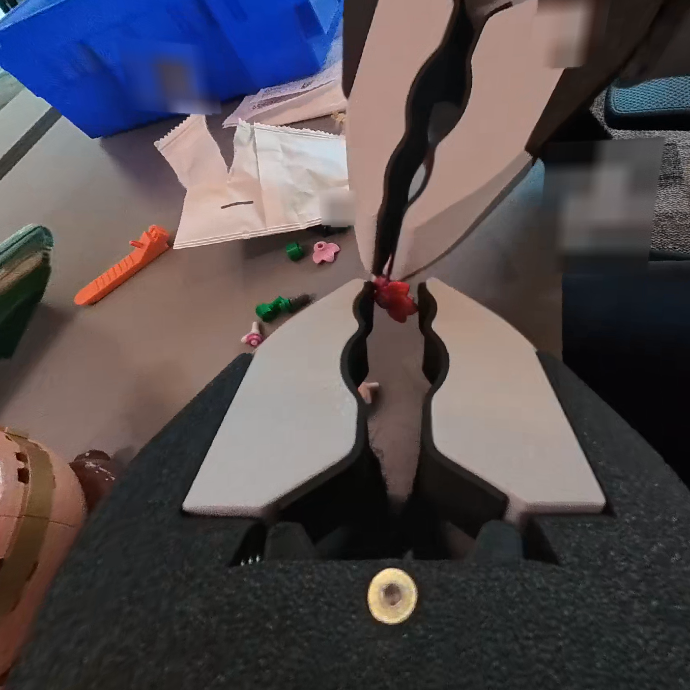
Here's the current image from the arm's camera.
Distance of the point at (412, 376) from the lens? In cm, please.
17.5 cm
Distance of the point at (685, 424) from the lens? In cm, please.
23.2 cm
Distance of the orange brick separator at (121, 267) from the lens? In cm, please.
29.1 cm
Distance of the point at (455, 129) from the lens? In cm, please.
11.1 cm
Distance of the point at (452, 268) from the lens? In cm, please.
19.3 cm
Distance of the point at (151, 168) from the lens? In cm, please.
36.5 cm
